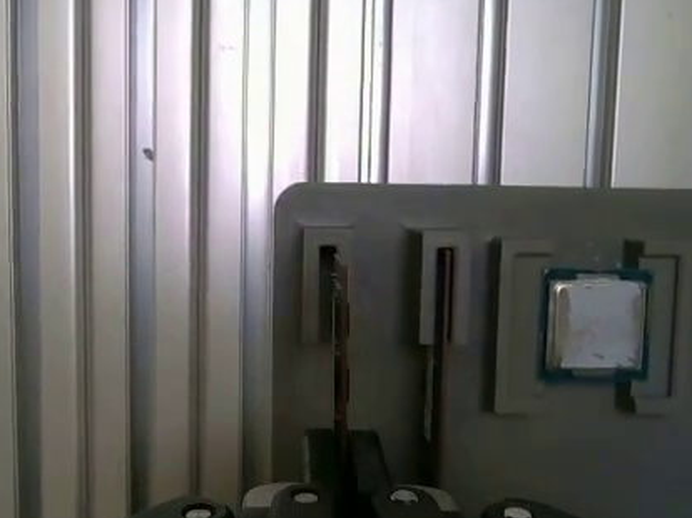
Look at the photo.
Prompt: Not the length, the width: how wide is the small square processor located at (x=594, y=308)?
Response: About 3.4 centimeters across.

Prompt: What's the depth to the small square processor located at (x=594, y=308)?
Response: That's 21.2 centimeters.

